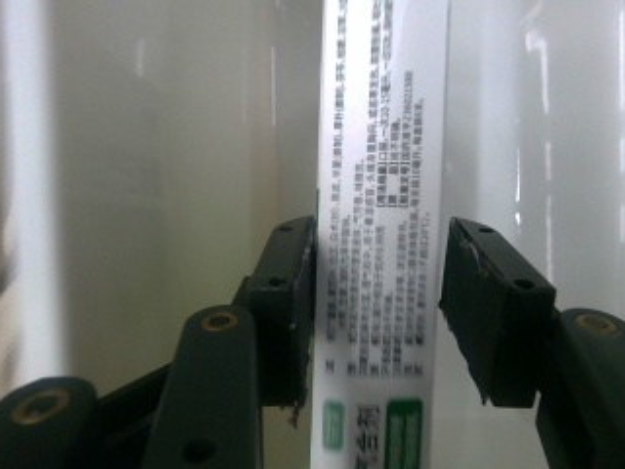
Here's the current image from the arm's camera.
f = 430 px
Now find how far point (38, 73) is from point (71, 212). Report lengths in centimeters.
7.8 centimetres
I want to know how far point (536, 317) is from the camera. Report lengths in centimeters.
7.2 centimetres
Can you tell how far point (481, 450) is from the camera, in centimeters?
19.8 centimetres
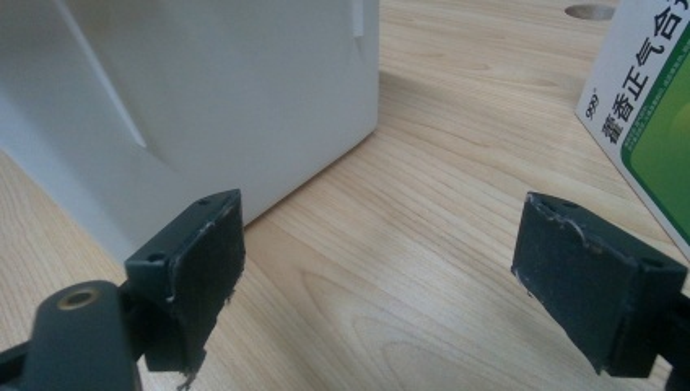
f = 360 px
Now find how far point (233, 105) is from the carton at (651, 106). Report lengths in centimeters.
18.0 centimetres
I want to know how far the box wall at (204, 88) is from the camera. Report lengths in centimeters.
11.8 centimetres
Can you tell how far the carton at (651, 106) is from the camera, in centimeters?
15.7 centimetres
